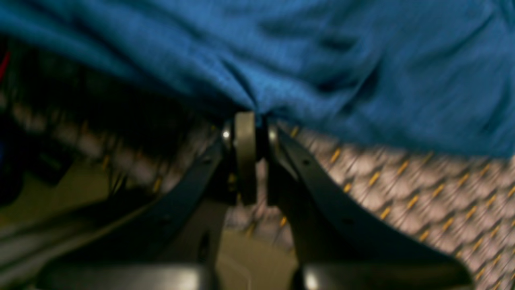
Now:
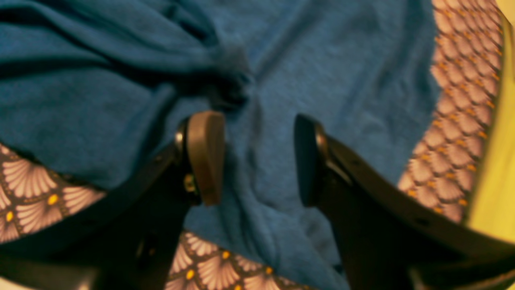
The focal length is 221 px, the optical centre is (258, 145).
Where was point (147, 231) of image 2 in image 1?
on the gripper
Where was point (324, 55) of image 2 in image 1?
out of view
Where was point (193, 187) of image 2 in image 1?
on the gripper
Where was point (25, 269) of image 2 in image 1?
on the gripper
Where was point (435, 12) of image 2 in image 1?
out of view
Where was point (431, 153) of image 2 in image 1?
out of view
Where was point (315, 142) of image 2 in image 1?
on the gripper
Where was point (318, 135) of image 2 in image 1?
on the gripper
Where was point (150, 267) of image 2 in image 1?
on the gripper
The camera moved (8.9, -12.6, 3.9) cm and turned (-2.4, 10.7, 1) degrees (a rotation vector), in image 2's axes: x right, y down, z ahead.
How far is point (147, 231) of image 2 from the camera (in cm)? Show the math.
Same point in image 1: it moves with the camera, so can't triangulate
Depth ≈ 6.6 cm
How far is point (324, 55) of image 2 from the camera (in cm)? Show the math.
Same point in image 1: out of view, so can't triangulate
Depth ≈ 18.5 cm
